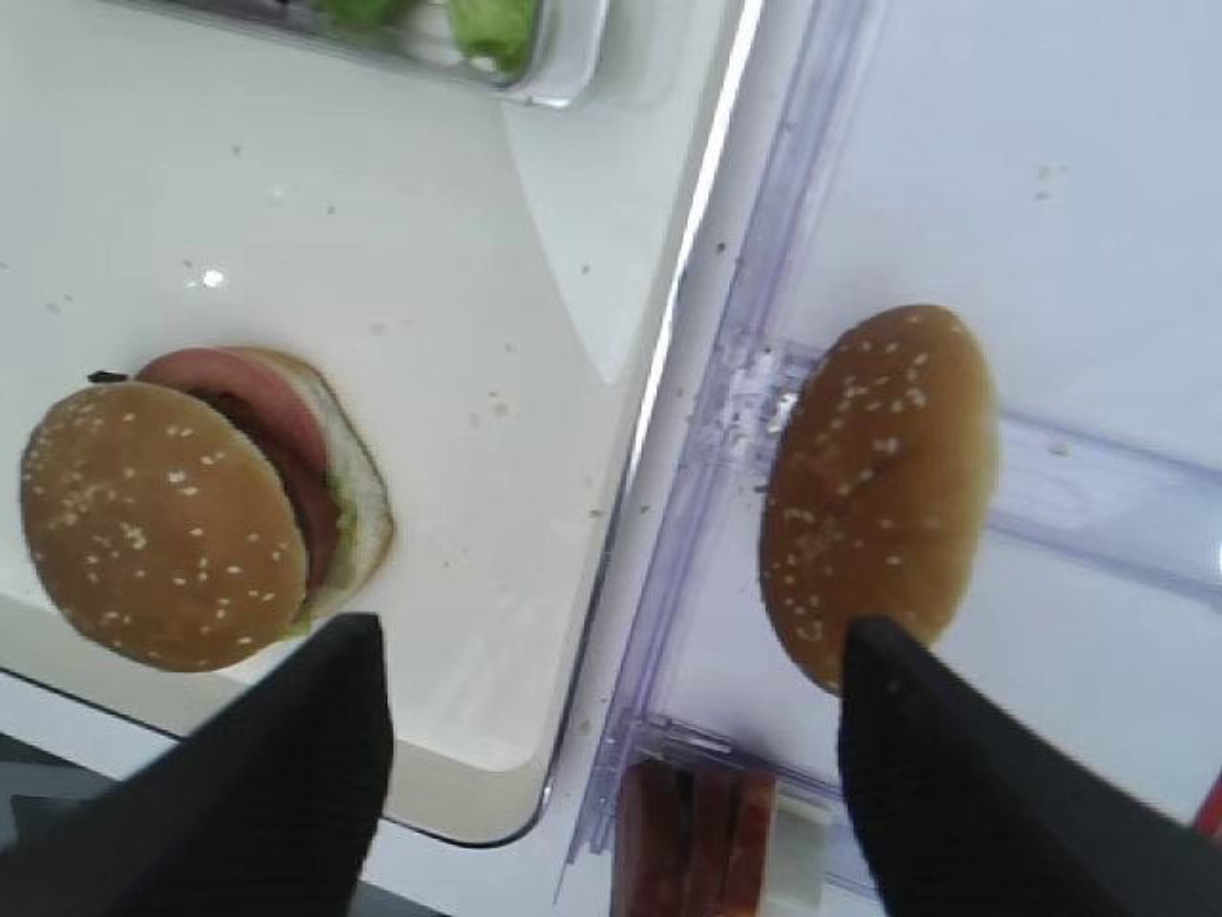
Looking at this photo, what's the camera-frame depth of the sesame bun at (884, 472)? Approximately 17.9cm.
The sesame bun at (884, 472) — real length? Approximately 8.4cm.
